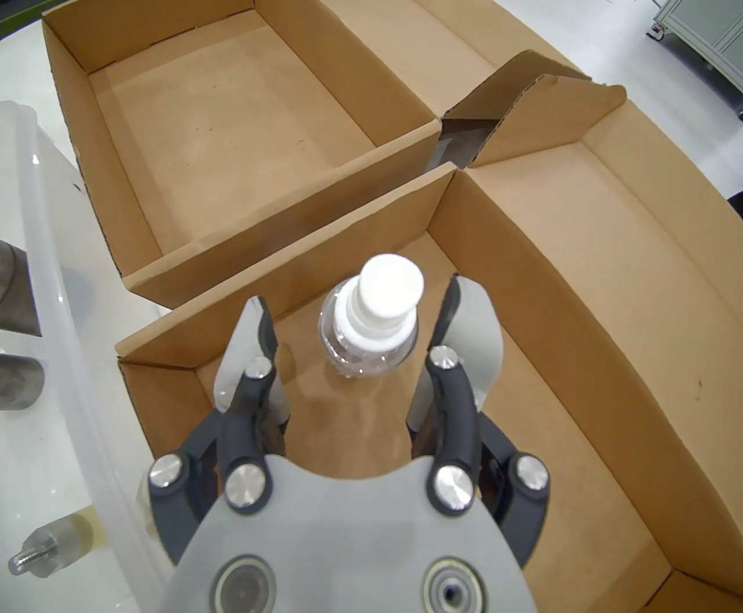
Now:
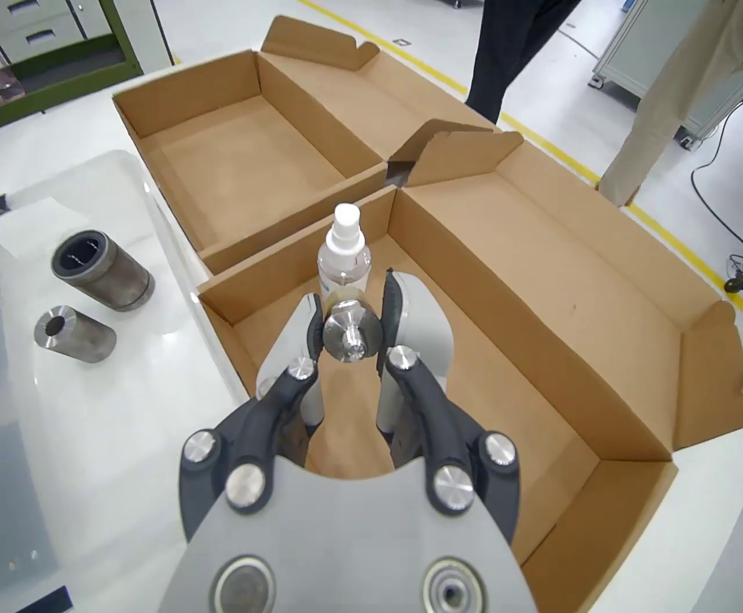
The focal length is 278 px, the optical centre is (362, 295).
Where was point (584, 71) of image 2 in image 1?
[643, 18]
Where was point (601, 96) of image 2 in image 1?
[660, 49]
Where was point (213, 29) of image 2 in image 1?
out of view
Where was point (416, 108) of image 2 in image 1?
[471, 37]
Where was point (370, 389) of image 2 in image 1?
hidden
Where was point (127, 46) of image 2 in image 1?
out of view
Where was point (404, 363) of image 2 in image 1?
moved
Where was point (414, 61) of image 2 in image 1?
out of view
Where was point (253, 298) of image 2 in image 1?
[224, 337]
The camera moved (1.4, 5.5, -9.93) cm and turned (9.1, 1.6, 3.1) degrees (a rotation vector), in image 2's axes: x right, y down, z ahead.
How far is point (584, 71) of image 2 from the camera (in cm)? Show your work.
Same point in image 1: (643, 18)
Lens distortion: too large to triangulate
Depth ~ 181.0 cm
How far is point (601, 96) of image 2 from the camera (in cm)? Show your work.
Same point in image 1: (660, 49)
Lens distortion: too large to triangulate
Depth ~ 165.7 cm
